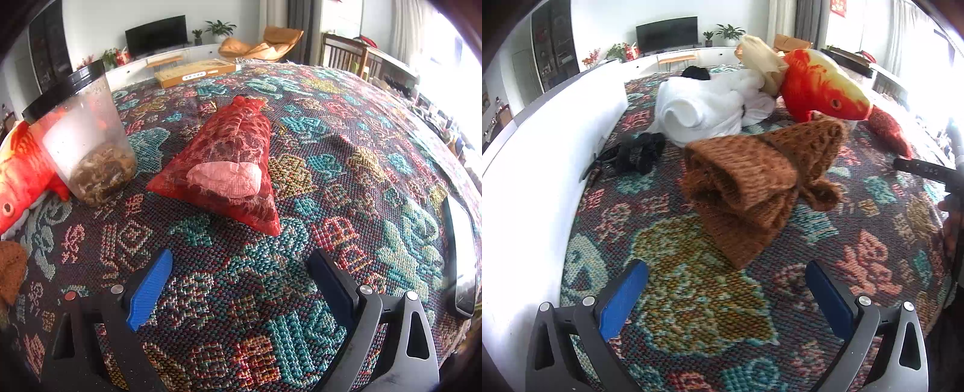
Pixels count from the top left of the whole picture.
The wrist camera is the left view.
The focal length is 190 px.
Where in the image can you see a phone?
[460, 256]

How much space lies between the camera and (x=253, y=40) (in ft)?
6.46

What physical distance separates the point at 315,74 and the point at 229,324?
56.7 centimetres

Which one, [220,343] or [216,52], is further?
[216,52]

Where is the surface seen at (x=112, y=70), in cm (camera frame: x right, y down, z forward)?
(-178.0, -183.7, 169.8)

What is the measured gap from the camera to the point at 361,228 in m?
0.12

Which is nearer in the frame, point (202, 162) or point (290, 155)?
point (202, 162)

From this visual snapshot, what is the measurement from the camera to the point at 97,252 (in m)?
0.12

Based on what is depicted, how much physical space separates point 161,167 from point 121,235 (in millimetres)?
77

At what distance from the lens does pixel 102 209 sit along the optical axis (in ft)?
0.47

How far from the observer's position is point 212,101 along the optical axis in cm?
26.0

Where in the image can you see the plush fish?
(21,175)

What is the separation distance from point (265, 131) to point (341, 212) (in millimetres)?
89

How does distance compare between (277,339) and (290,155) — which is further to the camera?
(290,155)

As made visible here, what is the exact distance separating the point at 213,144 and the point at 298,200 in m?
0.08

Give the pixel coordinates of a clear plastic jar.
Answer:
[81,132]

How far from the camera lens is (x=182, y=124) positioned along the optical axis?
0.711 feet

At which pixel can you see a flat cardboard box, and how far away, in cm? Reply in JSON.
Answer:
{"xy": [196, 72], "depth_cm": 34.1}

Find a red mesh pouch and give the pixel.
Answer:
[228, 162]

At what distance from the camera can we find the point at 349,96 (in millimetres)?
305

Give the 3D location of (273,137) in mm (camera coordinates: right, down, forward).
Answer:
(38, -68, 194)

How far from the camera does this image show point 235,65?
365 millimetres
